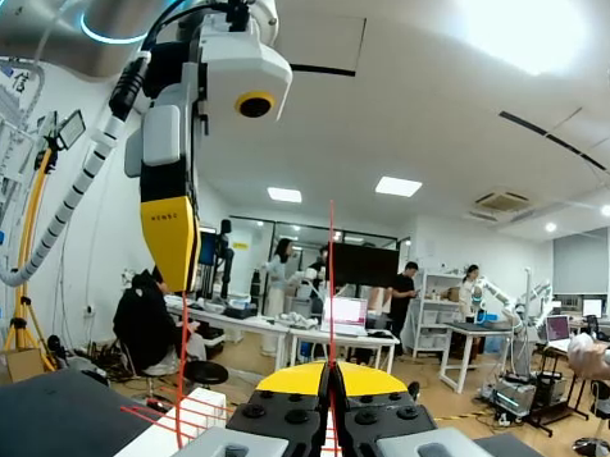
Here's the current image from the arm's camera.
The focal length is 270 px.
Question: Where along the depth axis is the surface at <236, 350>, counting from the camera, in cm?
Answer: About 337.7 centimetres.

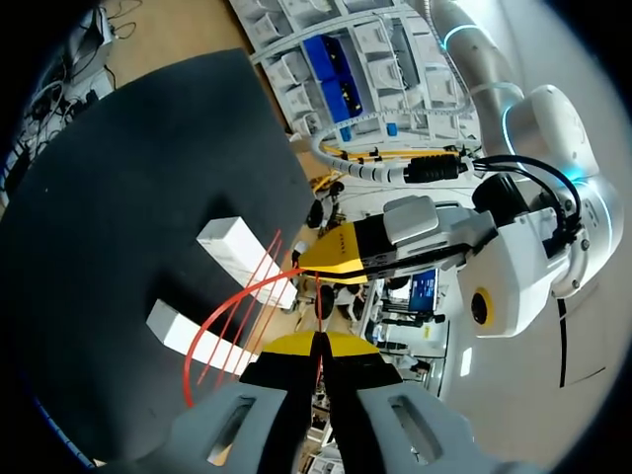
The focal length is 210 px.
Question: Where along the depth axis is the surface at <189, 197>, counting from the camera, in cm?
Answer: About 37.8 centimetres.

